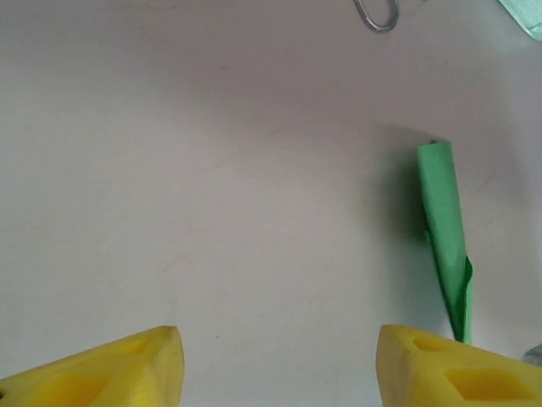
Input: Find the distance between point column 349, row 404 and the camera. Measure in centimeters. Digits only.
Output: 27.3
